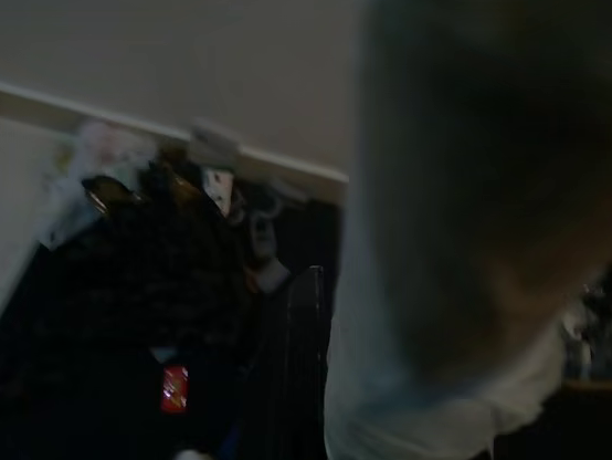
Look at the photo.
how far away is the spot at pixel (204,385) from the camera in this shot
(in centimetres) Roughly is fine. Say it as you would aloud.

Sixty-four centimetres

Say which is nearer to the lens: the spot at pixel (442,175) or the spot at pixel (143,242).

The spot at pixel (442,175)

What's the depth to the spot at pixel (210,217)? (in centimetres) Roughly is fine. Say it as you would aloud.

Sixty-five centimetres

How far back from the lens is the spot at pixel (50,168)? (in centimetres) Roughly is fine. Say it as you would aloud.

Seventy-three centimetres

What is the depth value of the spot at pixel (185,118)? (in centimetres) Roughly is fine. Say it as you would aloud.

Seventy centimetres

